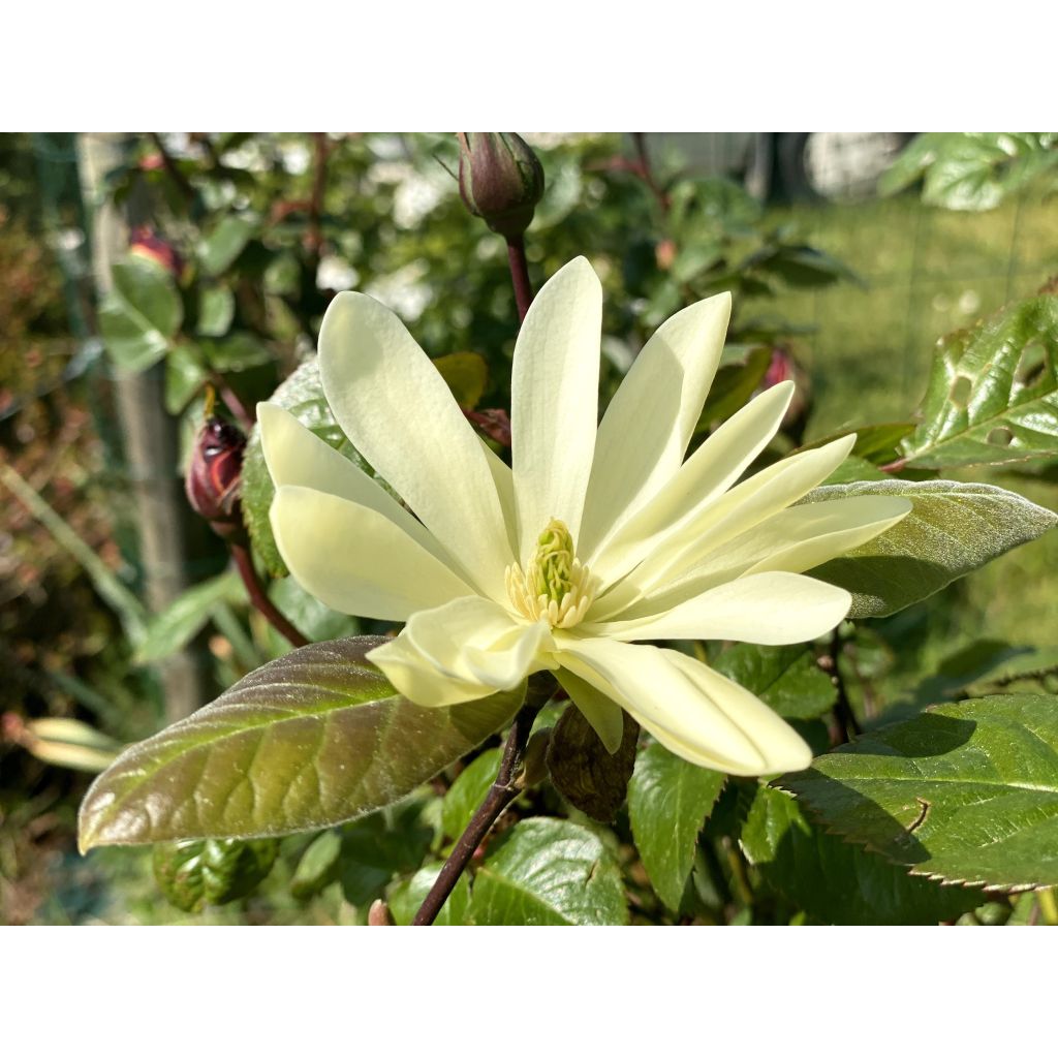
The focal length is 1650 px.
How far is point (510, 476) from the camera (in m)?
0.331
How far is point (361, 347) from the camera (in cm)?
30.2
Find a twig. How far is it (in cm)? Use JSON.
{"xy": [492, 799], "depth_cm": 29.3}
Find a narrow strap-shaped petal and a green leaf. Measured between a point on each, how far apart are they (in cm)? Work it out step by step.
Narrow strap-shaped petal: pixel (412, 433), depth ≈ 31.1 cm
Green leaf: pixel (285, 753), depth ≈ 27.4 cm
Difference in the image plane ≈ 5.9 cm
Depth difference = 31.1 - 27.4 = 3.7 cm
Straight-line distance = √(difference in the image plane² + depth difference²) = √(5.9² + 3.7²) = 7.0 cm
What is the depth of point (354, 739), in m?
0.277
